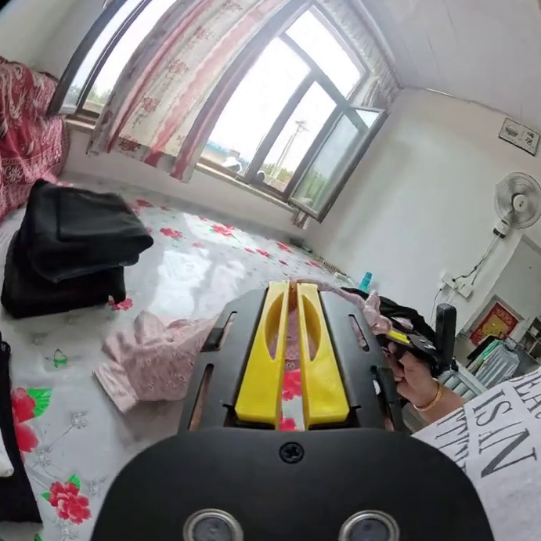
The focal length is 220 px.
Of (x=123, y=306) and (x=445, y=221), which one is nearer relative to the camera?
(x=123, y=306)

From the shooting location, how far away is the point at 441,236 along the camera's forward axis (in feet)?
6.378

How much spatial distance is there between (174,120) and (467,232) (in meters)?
3.082

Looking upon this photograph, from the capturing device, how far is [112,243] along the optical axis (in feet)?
1.934

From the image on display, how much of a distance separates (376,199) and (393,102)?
157.5 centimetres

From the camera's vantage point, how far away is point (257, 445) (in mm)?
46

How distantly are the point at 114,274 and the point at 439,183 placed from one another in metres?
2.958

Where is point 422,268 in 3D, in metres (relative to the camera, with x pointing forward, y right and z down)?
(2.083, 1.676, -0.047)

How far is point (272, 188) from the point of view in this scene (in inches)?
108.16

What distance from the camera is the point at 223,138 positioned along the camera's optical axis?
2.184m

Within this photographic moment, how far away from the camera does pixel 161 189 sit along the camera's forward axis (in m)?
1.888

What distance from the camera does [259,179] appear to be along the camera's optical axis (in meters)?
2.628

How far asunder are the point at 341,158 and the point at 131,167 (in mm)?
2515

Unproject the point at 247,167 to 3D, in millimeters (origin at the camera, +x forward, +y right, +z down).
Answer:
(2506, -302, -1235)

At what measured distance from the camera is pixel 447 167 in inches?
73.97

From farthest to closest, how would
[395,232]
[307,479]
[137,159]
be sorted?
[395,232], [137,159], [307,479]

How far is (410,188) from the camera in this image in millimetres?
2196

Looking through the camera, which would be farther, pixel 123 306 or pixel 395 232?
pixel 395 232

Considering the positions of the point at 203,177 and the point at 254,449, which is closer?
the point at 254,449

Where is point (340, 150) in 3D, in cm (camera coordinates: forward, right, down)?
(271.9, 93.1, -167.7)

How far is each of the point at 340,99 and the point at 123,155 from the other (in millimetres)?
2779

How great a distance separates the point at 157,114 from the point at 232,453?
7.382ft

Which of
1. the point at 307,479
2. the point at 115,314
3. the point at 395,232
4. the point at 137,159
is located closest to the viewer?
the point at 307,479
